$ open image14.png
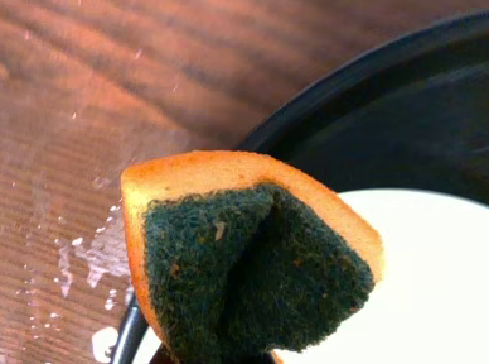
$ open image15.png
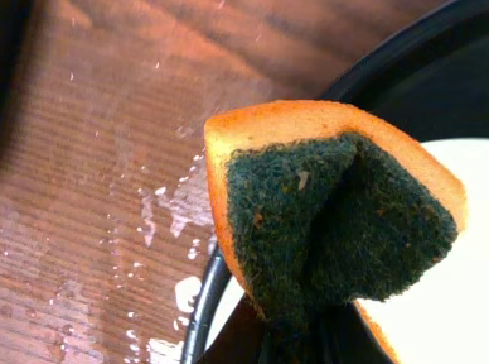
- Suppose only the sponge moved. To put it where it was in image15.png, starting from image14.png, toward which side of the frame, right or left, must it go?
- Right
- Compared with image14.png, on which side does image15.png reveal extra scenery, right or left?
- Left
